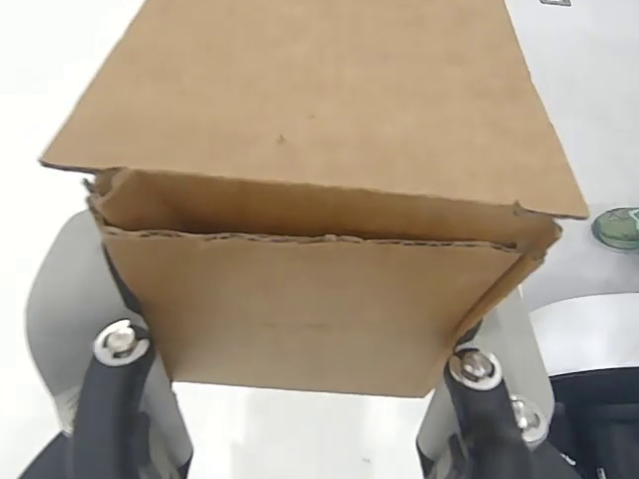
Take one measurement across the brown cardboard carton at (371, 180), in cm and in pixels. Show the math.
Physical span: about 8.2 cm
Endpoints: (45, 154), (580, 197)
Apparent span = sqrt((580 - 45)^2 + (197 - 154)^2) = 537 px
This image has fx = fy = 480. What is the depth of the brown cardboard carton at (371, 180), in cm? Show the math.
Distance from the camera = focal length * physical span / apparent span = 480 * 8.2 / 537 = 7.3 cm
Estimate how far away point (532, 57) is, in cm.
158.9
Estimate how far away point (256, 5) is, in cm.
9.8
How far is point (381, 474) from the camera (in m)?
0.33
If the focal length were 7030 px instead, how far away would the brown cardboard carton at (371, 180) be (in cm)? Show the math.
Distance from the camera = focal length * physical span / apparent span = 7030 * 8.2 / 537 = 107.3 cm
